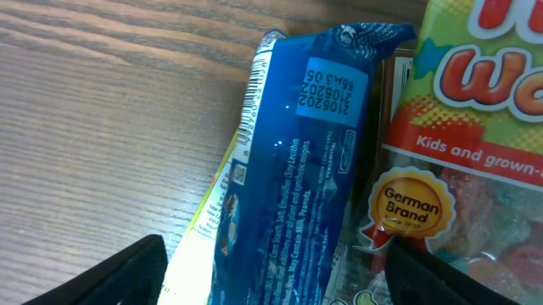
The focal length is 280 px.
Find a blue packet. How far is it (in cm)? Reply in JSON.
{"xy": [304, 111], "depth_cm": 8.1}
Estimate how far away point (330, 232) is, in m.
0.09
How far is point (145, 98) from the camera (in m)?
0.15
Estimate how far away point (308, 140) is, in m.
0.08
